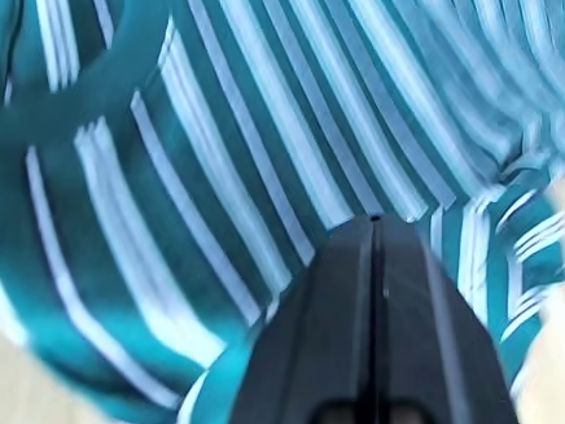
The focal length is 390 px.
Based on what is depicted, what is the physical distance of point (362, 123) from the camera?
19.4cm

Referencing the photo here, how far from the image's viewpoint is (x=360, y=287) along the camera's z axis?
6.6cm

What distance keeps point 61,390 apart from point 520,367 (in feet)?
0.595

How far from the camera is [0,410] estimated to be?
13.1cm

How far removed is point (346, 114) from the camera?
0.194 meters

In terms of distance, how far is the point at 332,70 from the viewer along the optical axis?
202mm

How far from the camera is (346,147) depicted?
18.7 cm

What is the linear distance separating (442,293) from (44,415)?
5.05 inches

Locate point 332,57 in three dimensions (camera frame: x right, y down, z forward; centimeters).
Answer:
(2.7, -8.2, 20.5)

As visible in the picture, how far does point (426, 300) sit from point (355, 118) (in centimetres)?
14.6

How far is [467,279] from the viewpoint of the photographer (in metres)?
0.179

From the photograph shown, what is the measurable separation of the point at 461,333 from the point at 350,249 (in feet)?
0.080

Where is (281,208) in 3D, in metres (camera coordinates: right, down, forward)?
(0.000, -0.002, 0.166)

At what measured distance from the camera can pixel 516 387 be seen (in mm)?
168

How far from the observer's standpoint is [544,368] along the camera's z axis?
0.176 m

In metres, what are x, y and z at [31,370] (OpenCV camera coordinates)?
(-0.077, 0.049, 0.136)

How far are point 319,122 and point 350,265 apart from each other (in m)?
0.129
